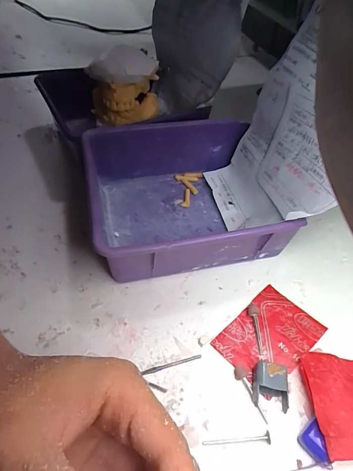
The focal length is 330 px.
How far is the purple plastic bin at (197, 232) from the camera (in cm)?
32.5
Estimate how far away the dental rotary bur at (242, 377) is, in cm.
23.9
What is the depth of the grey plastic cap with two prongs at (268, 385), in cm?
23.8
